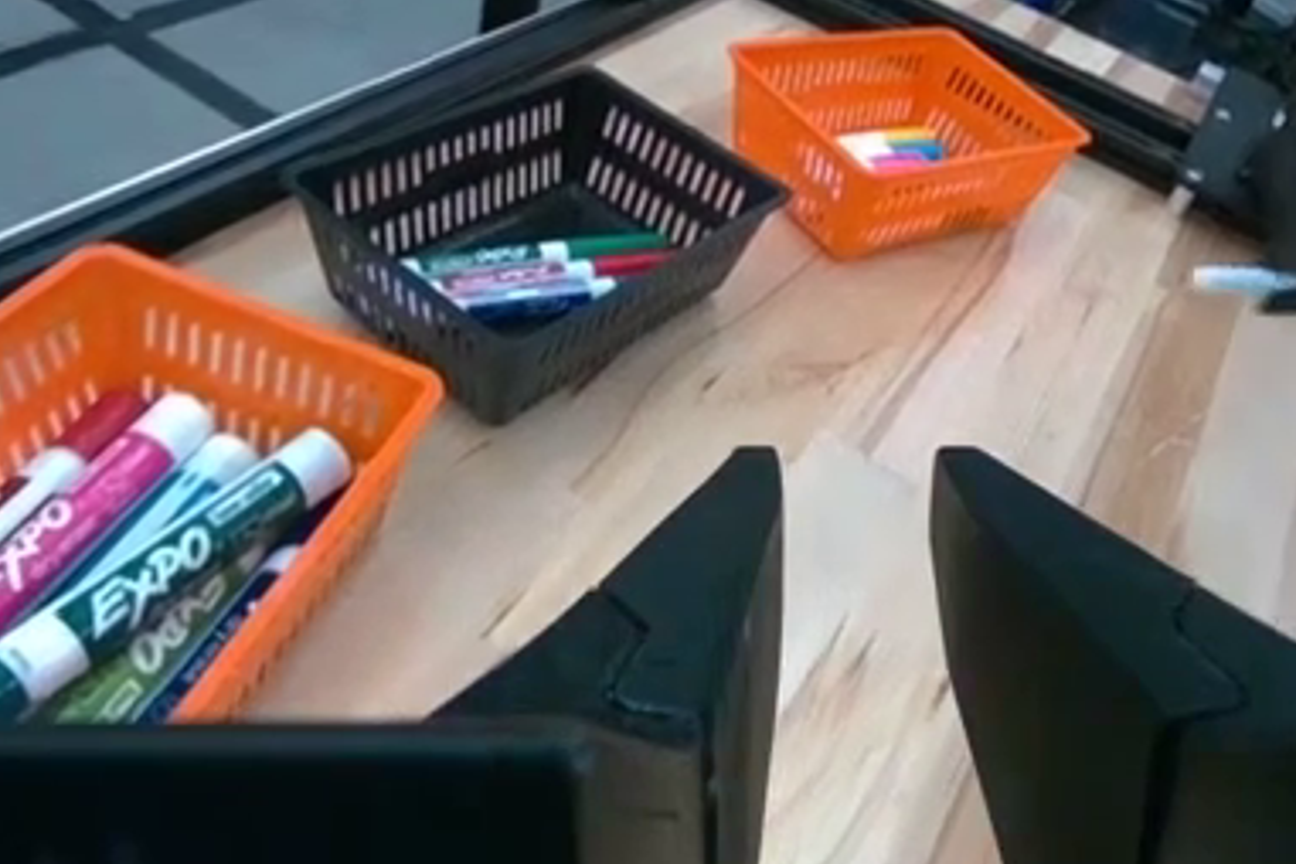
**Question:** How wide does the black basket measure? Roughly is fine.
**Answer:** Probably around 160 millimeters.

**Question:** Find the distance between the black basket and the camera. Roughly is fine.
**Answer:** That's 477 millimeters.

